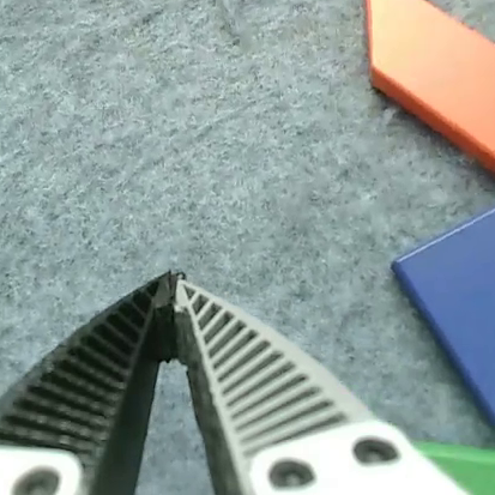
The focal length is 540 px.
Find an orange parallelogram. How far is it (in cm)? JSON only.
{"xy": [433, 65], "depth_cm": 14.5}
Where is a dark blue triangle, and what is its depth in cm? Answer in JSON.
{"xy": [475, 281], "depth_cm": 13.0}
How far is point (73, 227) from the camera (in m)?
0.171
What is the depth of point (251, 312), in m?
0.150
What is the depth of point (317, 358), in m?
0.143
